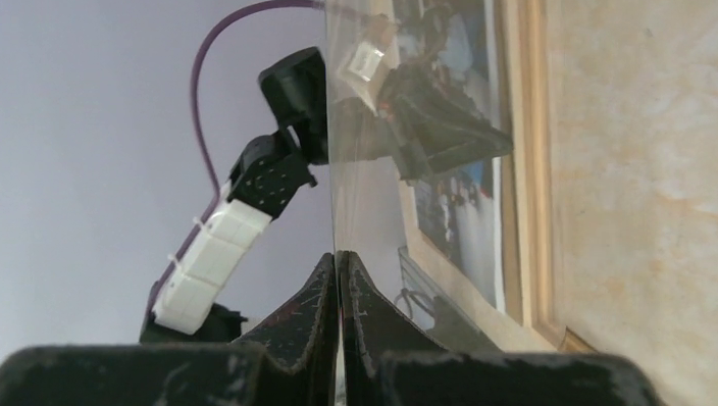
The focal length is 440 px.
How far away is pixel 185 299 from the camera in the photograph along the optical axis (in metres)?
0.493

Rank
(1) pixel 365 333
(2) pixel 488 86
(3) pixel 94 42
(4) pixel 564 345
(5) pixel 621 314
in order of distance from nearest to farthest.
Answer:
1. (1) pixel 365 333
2. (5) pixel 621 314
3. (4) pixel 564 345
4. (2) pixel 488 86
5. (3) pixel 94 42

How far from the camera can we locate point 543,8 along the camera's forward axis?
34.3 cm

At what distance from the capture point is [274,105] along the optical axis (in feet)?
1.423

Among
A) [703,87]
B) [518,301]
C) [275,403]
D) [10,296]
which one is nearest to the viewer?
[275,403]

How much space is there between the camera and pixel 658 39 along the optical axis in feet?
0.840

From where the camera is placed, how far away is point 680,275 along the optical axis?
0.913 ft

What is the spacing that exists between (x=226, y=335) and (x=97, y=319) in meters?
0.464

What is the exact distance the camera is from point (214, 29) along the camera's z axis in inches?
30.56

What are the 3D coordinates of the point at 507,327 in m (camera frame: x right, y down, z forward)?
(0.176, 0.148, 0.527)

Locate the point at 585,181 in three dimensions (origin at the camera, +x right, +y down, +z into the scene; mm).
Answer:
(177, -17, 345)

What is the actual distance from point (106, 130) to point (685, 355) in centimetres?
85.9

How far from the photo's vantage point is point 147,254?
0.846m

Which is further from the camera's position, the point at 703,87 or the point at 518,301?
the point at 518,301

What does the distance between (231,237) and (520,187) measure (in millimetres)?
302

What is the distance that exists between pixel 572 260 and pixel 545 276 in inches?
1.67

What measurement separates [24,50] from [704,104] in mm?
913

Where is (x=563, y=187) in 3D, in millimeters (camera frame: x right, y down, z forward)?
(172, -13, 372)

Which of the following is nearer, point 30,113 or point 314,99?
point 314,99

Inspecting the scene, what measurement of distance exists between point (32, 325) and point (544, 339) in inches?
35.65

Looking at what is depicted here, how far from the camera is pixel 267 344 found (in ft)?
0.243

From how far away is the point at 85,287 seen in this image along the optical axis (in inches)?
32.85

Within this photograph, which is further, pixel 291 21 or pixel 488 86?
pixel 291 21
